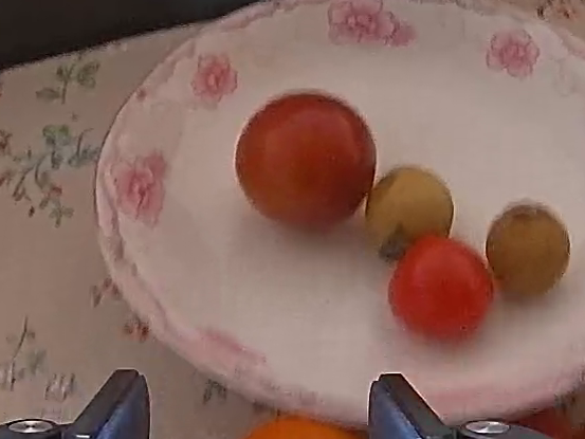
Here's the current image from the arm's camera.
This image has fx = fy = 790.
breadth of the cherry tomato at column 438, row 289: 29 millimeters
